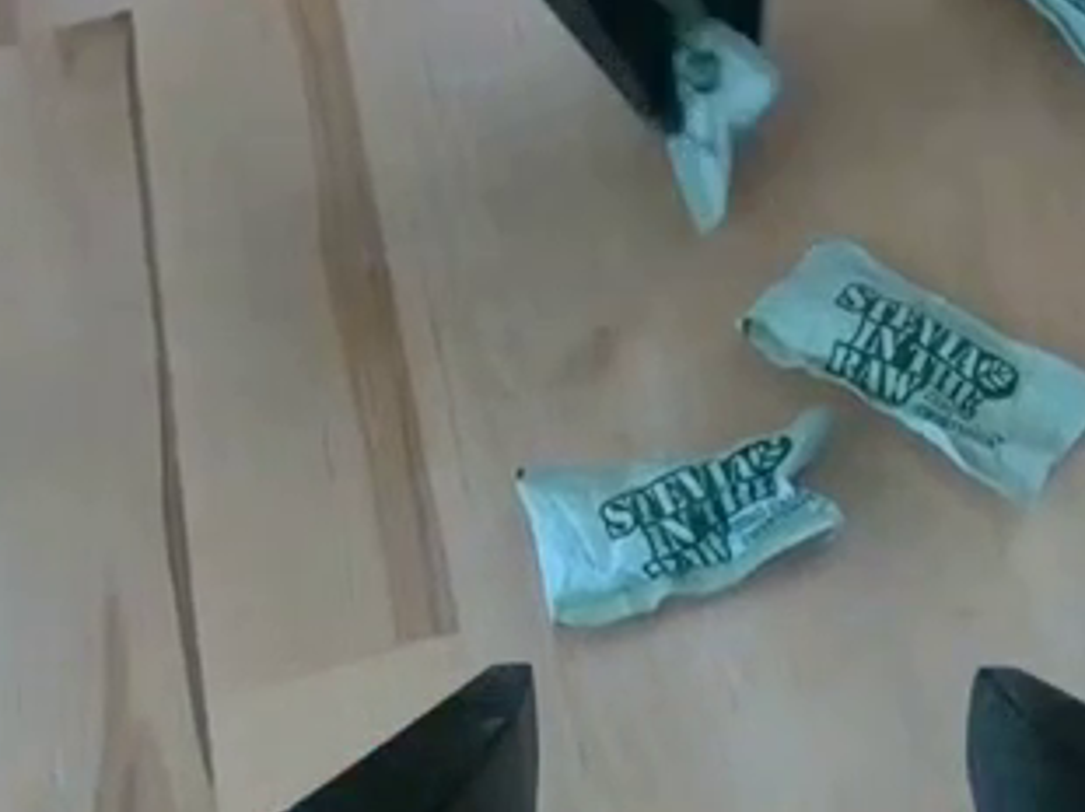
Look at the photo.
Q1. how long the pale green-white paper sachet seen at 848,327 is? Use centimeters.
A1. Maybe 5.4 centimetres.

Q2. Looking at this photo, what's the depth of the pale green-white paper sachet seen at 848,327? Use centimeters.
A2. I'd estimate 18.6 centimetres.

